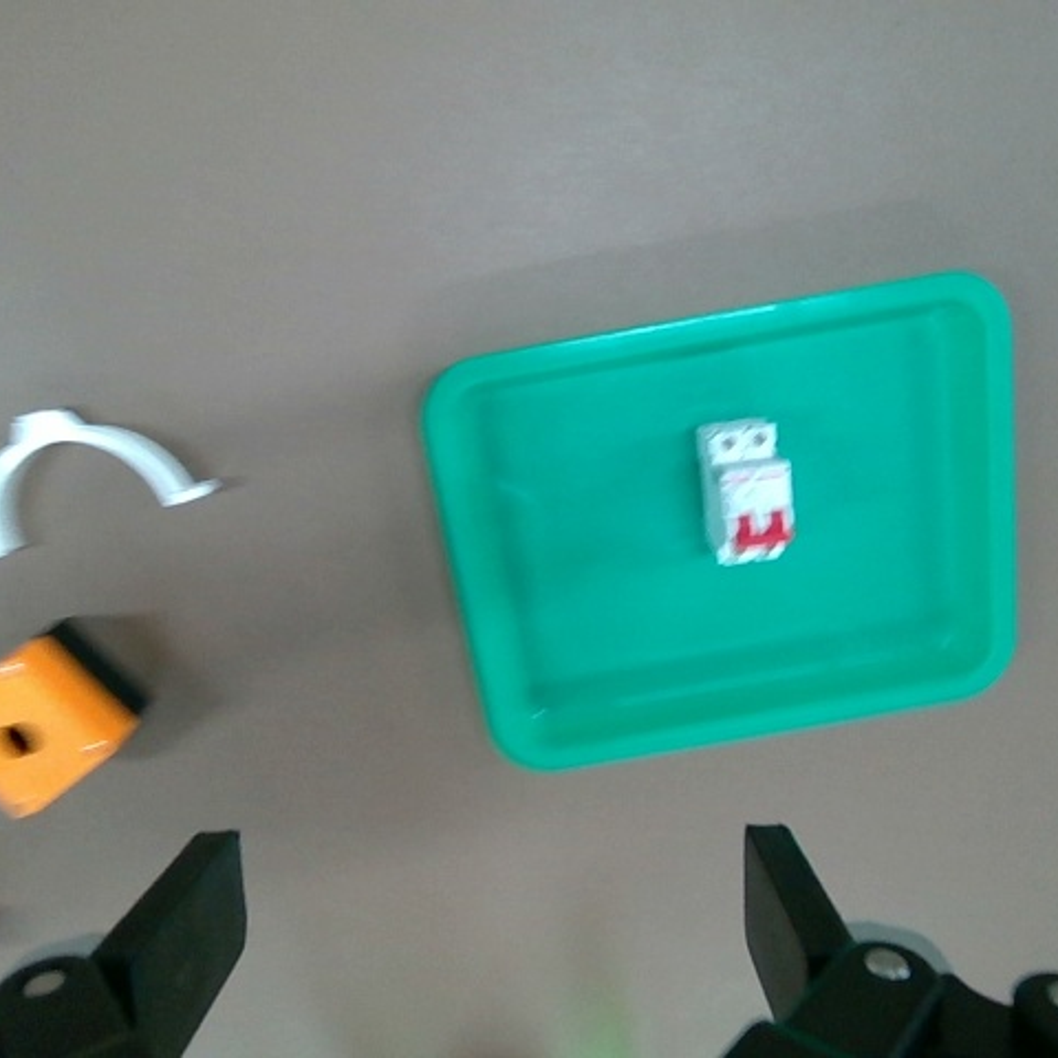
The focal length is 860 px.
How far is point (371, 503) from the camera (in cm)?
51.6
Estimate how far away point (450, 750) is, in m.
0.568
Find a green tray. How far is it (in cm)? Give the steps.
Location: (503, 640)
Opposite edges: (451, 576), (1013, 475)
Span in pixels = √((1013 - 451)² + (576 - 475)²) = 571 px
Physical span ≈ 33.1 cm
Distance from the camera = focal length × physical span / span in pixels = 860 × 33.1 / 571 = 49.9 cm
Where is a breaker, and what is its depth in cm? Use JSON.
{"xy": [743, 492], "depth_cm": 45.3}
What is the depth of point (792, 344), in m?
0.494
